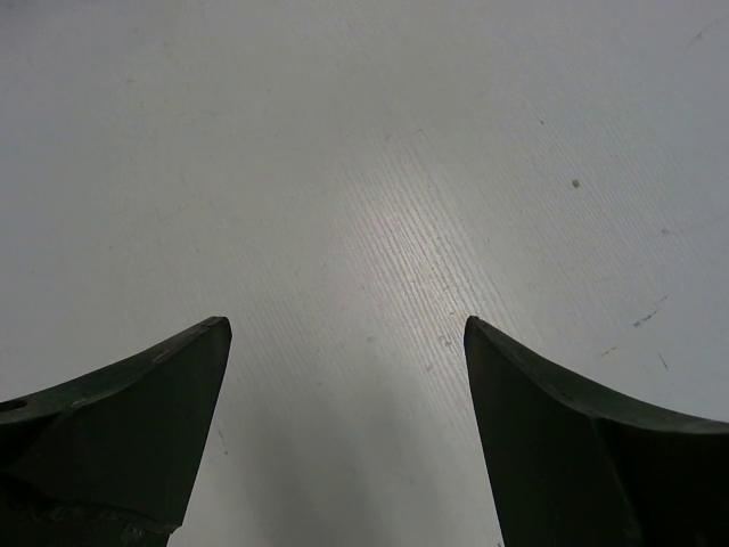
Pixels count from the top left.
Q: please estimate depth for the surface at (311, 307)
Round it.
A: 34 cm
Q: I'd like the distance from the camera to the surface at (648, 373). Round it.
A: 32 cm
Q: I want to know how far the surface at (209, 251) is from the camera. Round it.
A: 35 cm
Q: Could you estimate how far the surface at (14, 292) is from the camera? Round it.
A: 35 cm
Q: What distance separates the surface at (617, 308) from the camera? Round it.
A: 32 cm
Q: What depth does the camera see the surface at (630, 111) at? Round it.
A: 35 cm
